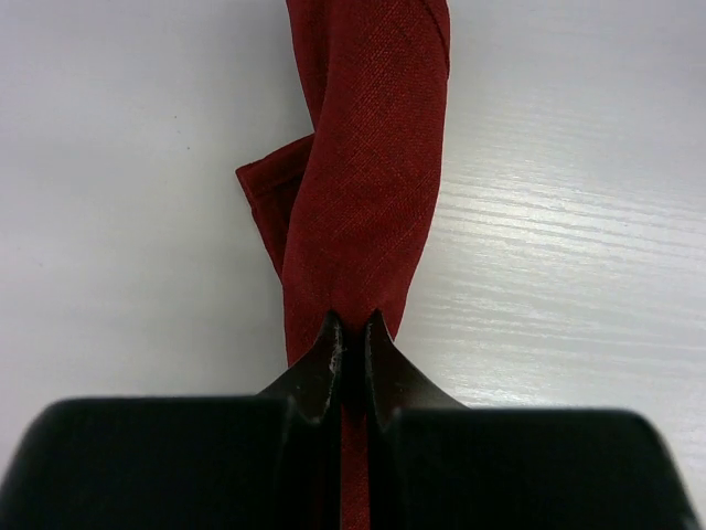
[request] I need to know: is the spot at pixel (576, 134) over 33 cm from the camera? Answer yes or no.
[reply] no
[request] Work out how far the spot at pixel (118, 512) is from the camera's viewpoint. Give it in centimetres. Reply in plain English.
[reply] The spot at pixel (118, 512) is at a depth of 2.9 cm.
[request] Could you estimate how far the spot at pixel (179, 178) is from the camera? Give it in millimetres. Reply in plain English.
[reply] The z-distance from the camera to the spot at pixel (179, 178) is 176 mm.
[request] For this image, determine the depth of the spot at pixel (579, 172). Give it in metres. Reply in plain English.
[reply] The spot at pixel (579, 172) lies at roughly 0.171 m from the camera.
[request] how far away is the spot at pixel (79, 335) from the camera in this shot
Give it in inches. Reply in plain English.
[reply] Along the camera's viewing axis, the spot at pixel (79, 335) is 7.0 in out.
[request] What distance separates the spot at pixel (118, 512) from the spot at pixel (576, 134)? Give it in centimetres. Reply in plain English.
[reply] Straight-line distance, the spot at pixel (118, 512) to the spot at pixel (576, 134): 18.9 cm.
